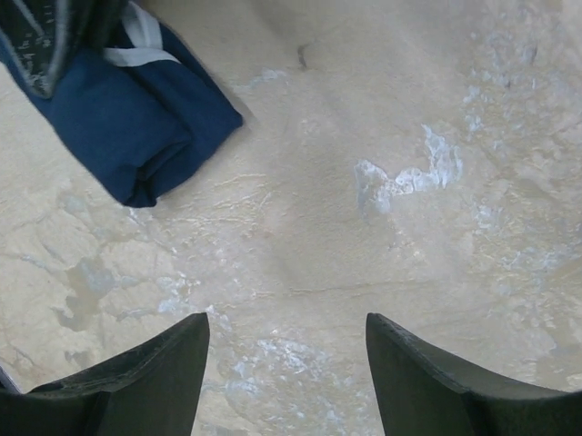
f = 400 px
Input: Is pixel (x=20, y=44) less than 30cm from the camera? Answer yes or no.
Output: Yes
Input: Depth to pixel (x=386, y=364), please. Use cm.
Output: The camera is 11.8cm from pixel (x=386, y=364).
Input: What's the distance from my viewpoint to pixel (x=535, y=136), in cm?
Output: Its depth is about 20.0cm.
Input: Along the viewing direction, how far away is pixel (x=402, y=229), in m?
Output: 0.211m or so.
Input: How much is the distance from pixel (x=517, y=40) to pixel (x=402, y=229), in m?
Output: approx 0.109m
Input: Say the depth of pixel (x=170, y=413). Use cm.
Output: Around 9.7cm.
